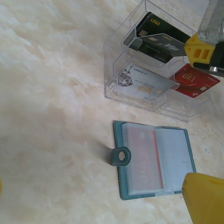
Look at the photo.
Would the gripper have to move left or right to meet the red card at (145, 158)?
right
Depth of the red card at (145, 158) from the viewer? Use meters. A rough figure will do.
0.26
